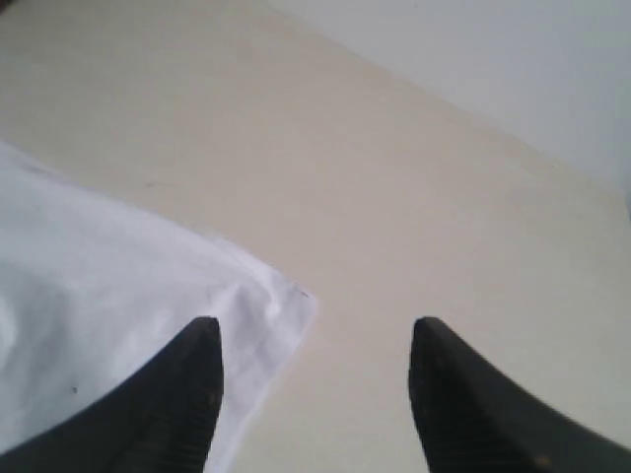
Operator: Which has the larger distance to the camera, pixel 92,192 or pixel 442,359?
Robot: pixel 92,192
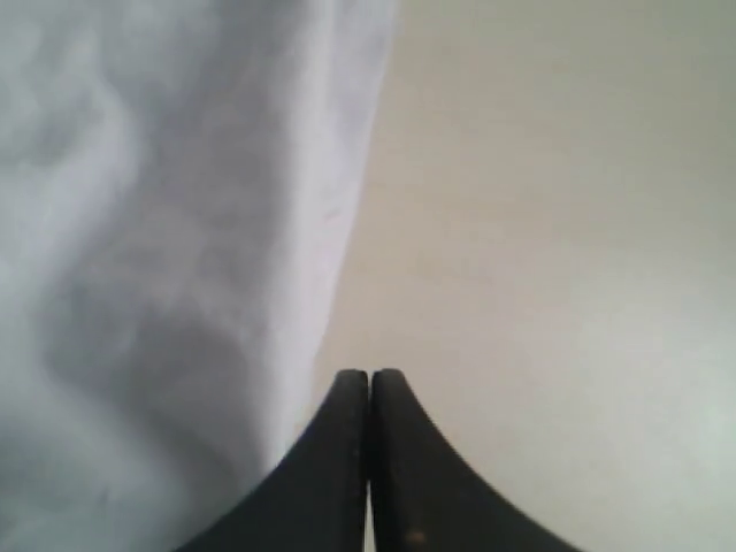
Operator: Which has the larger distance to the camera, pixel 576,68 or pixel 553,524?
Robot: pixel 576,68
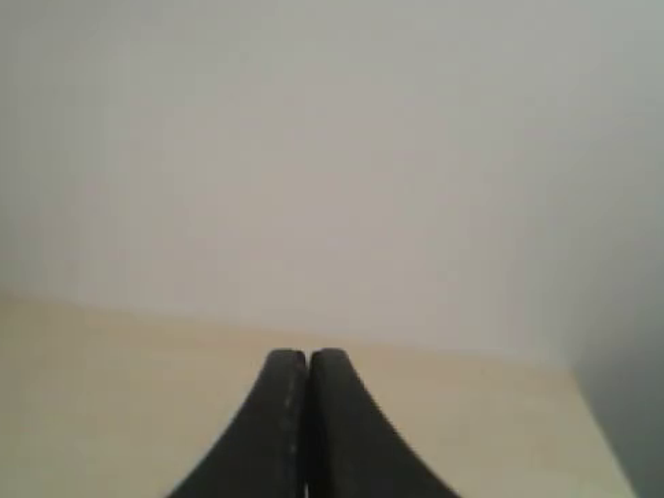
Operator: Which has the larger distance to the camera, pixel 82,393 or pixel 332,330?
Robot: pixel 332,330
